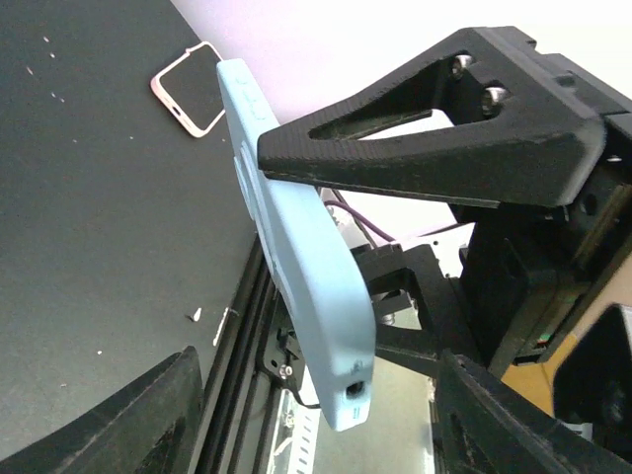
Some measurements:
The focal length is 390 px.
- Which sits nearest the claw tips: the phone at pixel column 185, row 86 or the blue case at pixel column 317, row 276?
= blue case
